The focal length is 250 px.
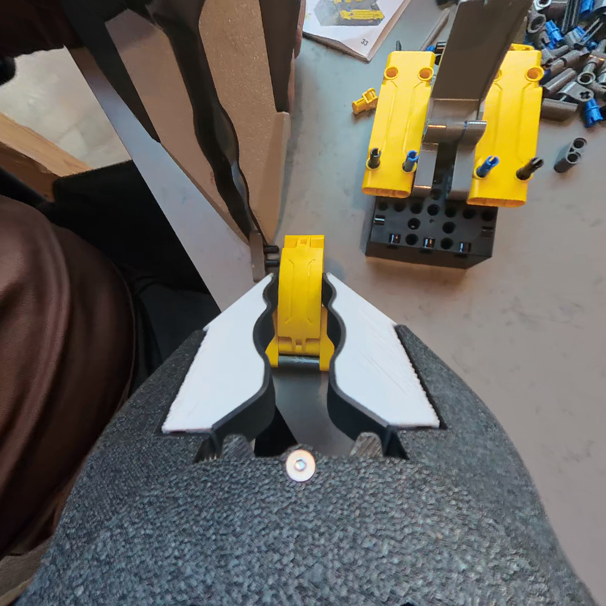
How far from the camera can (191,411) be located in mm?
66

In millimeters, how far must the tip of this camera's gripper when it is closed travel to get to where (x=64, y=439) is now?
244

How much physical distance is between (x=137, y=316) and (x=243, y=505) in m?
0.299

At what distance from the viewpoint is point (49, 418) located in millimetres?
201

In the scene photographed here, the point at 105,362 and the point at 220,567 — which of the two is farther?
the point at 105,362

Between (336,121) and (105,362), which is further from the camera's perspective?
(105,362)

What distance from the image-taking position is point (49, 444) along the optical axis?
20.5cm

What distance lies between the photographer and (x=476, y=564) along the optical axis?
40mm

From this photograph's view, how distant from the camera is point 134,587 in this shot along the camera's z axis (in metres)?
0.038

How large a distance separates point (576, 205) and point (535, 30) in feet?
0.329

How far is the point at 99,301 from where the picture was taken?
250mm

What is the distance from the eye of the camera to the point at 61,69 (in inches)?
45.24

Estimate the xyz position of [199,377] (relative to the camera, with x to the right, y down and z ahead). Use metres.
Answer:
(-0.030, 0.022, 0.075)

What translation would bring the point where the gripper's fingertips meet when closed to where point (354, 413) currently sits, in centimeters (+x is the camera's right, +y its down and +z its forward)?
(1.4, 4.4, -8.4)

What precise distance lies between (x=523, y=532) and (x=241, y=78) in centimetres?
15.6

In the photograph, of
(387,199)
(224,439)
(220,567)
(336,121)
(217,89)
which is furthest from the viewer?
(336,121)

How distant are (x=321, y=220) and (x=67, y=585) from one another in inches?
6.30

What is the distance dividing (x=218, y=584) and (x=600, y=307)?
192 millimetres

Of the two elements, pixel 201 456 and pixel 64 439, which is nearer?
pixel 201 456

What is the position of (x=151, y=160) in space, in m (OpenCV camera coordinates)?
(-0.110, -0.103, 0.185)

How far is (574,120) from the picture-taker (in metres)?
0.141

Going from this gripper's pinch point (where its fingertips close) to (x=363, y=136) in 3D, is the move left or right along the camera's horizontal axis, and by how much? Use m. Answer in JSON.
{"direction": "right", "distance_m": 0.039}

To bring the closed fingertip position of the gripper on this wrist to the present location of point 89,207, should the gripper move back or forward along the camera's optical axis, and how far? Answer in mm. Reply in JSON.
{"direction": "forward", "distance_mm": 169}

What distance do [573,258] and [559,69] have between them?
0.345 ft

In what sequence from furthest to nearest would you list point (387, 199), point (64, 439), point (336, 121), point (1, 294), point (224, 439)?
point (64, 439)
point (1, 294)
point (336, 121)
point (387, 199)
point (224, 439)

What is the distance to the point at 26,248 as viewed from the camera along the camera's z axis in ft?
0.711

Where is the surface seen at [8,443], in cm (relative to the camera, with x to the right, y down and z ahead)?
(-21.1, 10.1, 18.2)
